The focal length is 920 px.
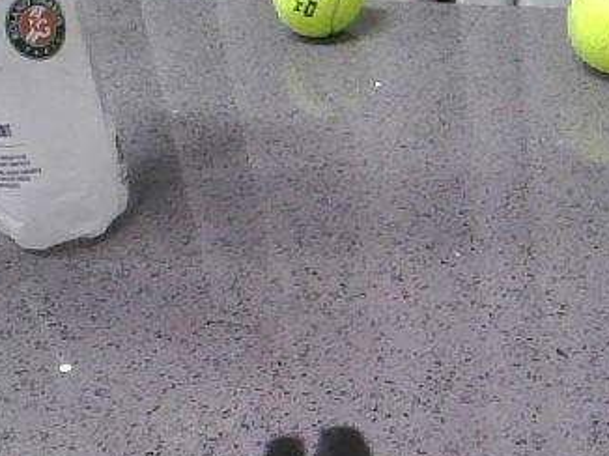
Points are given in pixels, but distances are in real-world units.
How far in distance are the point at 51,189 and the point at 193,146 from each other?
0.122 m

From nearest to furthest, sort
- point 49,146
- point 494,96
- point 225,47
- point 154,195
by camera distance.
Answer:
point 49,146 → point 154,195 → point 494,96 → point 225,47

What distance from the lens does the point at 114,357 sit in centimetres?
40.6

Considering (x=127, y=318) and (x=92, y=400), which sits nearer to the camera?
(x=92, y=400)

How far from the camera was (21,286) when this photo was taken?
18.05 inches

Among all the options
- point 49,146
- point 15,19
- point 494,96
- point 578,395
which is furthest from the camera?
point 494,96

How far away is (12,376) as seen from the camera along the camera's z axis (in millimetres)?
403

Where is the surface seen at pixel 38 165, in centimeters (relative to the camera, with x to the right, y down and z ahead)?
(-12.9, -3.0, 45.0)

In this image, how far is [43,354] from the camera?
0.413 metres

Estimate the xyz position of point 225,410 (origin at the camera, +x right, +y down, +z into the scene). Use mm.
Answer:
(-32, 74, 371)

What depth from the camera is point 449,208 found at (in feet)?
1.562

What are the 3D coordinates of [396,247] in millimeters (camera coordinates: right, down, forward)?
(46, 10, 451)

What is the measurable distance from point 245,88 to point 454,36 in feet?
0.506

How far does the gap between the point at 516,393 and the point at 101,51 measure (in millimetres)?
458

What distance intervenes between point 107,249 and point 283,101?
0.582ft

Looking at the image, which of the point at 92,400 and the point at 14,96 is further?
the point at 14,96

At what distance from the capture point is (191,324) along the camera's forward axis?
0.419 meters

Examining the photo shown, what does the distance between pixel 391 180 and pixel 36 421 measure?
228 millimetres

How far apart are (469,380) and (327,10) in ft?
1.152

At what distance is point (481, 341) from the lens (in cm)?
38.8

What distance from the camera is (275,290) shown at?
43.3 centimetres

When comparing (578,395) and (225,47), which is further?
(225,47)

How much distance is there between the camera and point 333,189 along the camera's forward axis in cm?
50.2
